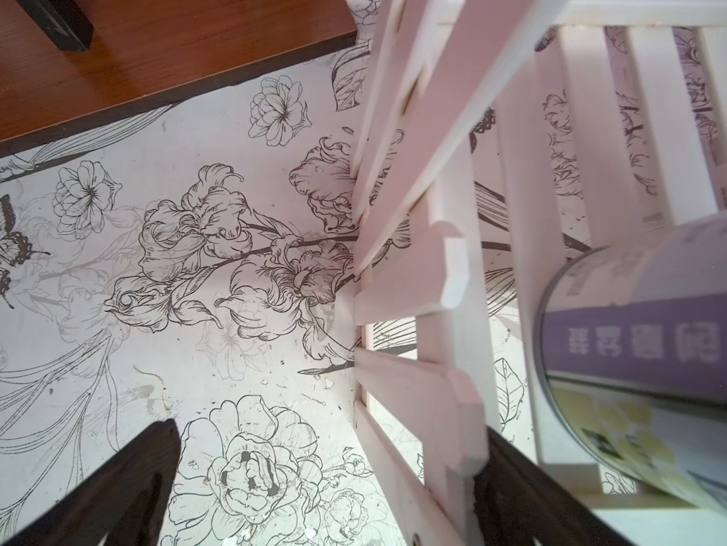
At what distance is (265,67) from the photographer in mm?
259

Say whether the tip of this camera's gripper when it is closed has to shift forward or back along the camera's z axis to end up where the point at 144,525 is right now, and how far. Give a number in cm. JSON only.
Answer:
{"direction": "back", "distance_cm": 2.0}

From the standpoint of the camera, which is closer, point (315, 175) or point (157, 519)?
point (157, 519)

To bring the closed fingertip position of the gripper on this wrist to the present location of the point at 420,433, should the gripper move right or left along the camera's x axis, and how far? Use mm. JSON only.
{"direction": "right", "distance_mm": 32}

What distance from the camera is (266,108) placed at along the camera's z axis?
258 millimetres

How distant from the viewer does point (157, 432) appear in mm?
80

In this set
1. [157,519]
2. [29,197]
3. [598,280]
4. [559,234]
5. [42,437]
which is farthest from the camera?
[29,197]

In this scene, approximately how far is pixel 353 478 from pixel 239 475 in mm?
81

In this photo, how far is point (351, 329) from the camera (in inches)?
9.38

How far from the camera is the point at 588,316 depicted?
10.4 centimetres

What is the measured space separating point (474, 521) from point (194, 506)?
0.207m

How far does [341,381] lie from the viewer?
0.231 m

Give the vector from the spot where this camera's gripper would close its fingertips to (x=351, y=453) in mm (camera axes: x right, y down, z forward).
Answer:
(3, 73, 129)

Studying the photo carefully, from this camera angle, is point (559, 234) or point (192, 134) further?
point (192, 134)

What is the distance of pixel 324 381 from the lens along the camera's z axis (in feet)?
0.750

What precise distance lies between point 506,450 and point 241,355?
189mm

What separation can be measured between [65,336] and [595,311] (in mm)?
313

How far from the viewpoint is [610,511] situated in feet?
0.344

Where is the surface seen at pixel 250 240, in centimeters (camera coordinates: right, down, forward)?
(-9.3, -2.5, 23.7)

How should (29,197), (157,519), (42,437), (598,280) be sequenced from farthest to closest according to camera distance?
(29,197) → (42,437) → (598,280) → (157,519)

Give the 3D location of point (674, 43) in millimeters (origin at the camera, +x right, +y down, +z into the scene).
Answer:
(134, -94, 153)

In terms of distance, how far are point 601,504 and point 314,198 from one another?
0.733ft

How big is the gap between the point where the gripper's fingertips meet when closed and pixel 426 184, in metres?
0.085

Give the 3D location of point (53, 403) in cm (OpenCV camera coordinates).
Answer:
(-22.6, 8.9, 19.5)

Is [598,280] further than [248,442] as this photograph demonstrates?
No

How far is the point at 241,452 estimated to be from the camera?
21.1 centimetres

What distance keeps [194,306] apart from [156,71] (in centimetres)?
18.9
